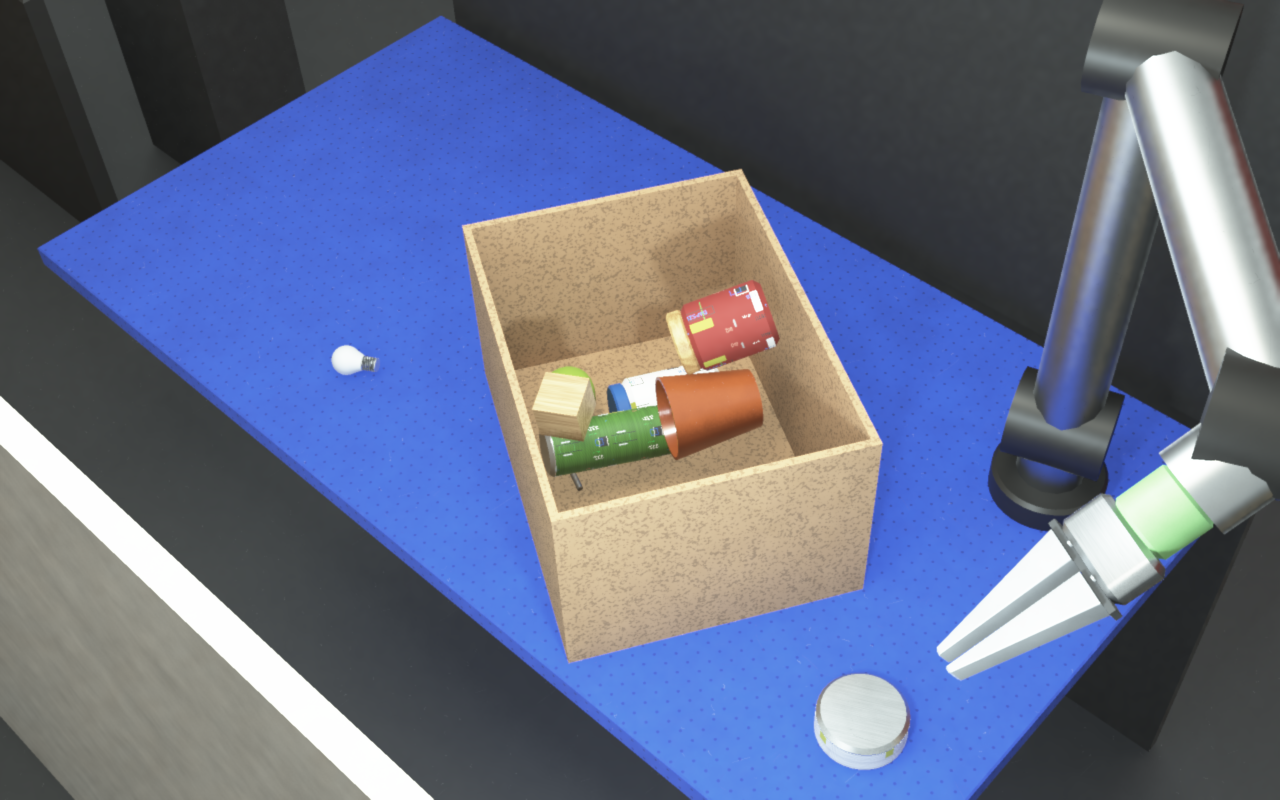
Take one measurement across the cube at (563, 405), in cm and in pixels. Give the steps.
Physical span ~ 6.2 cm
Opposite edges: (559, 437), (568, 375)
Span in pixels = sqrt((568 - 559)**2 + (437 - 375)**2) = 63 px
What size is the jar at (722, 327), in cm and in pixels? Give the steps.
Physical span ~ 9.5 cm
Opposite edges: (675, 344), (769, 311)
Span in pixels = sqrt((769 - 675)**2 + (344 - 311)**2) = 100 px
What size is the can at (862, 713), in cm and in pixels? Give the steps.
Physical span ~ 8.7 cm
Opposite edges: (862, 673), (862, 769)
Span in pixels = 769 - 673 = 96 px
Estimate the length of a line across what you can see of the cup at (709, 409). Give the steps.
Physical span ~ 7.0 cm
Opposite edges: (701, 373), (718, 443)
Span in pixels = sqrt((718 - 701)**2 + (443 - 373)**2) = 72 px
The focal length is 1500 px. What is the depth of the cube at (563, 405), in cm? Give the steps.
Distance = focal length * physical span / span in pixels = 1500 * 6.2 / 63 = 147.6 cm
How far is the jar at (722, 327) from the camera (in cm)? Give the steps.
Distance = focal length * physical span / span in pixels = 1500 * 9.5 / 100 = 142.5 cm
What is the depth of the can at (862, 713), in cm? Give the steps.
Distance = focal length * physical span / span in pixels = 1500 * 8.7 / 96 = 135.9 cm
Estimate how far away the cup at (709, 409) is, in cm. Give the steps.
Distance = focal length * physical span / span in pixels = 1500 * 7.0 / 72 = 145.8 cm
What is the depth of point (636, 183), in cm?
192.1
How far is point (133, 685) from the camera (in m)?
1.061
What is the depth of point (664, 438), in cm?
151.6
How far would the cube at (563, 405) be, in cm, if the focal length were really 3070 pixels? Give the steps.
Distance = focal length * physical span / span in pixels = 3070 * 6.2 / 63 = 302.1 cm
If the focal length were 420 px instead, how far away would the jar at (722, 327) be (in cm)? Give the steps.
Distance = focal length * physical span / span in pixels = 420 * 9.5 / 100 = 39.9 cm
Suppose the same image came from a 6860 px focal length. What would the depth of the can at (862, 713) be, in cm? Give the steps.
Distance = focal length * physical span / span in pixels = 6860 * 8.7 / 96 = 621.7 cm
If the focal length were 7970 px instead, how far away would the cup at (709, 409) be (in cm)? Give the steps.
Distance = focal length * physical span / span in pixels = 7970 * 7.0 / 72 = 774.9 cm
